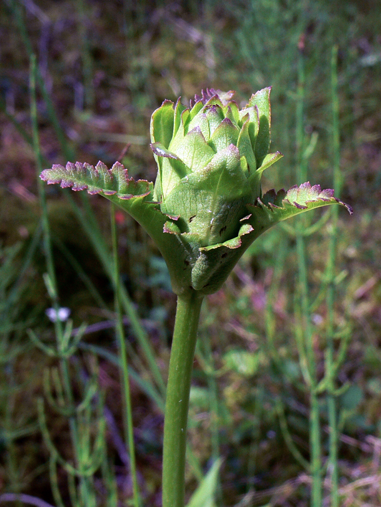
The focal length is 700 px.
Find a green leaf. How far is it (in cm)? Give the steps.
Pixel: (130, 205)
Endpoints: (68, 162), (190, 266)
Apparent span = √((190 − 68)² + (266 − 162)²) = 160 px
Real span ≈ 3.6 cm
Depth = focal length × real span ÷ apparent span = 700 × 3.6 ÷ 160 = 15.8 cm
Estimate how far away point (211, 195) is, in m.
0.157
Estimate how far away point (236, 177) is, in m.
0.155
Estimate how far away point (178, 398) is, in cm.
17.4
